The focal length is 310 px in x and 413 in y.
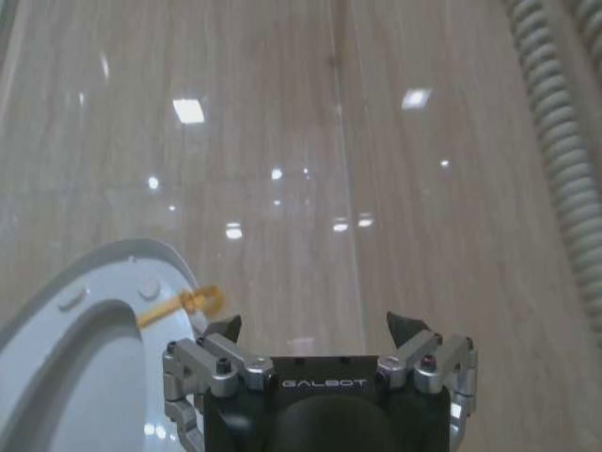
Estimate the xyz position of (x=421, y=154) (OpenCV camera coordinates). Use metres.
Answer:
(0.150, -0.076, 0.390)

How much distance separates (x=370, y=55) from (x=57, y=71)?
946 millimetres

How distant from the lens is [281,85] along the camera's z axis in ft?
3.02

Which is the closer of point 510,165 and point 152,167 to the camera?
point 510,165

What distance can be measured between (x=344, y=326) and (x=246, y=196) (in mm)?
359

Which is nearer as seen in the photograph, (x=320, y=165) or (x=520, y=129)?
(x=520, y=129)

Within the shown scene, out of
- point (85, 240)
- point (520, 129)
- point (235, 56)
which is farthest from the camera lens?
point (235, 56)

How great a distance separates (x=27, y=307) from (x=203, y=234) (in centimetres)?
35.2

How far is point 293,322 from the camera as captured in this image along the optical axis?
70.3 cm

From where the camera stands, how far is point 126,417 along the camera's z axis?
1.490 feet

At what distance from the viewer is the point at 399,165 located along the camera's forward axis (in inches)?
18.47

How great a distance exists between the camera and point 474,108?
0.917ft

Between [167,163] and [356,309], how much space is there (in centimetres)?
58.5

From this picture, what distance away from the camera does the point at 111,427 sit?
0.45m

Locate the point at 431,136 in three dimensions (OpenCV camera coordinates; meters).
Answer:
(0.151, -0.087, 0.363)

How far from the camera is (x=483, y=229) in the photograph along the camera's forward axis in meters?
0.28

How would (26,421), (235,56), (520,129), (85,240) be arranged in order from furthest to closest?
1. (235,56)
2. (85,240)
3. (26,421)
4. (520,129)

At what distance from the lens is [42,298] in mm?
502

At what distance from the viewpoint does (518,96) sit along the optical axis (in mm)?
227

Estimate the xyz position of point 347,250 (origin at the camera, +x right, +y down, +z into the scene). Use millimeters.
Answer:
(105, 33, 768)

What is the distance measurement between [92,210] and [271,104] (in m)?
0.53

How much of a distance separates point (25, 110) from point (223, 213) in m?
0.65

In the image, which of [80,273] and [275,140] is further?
[275,140]
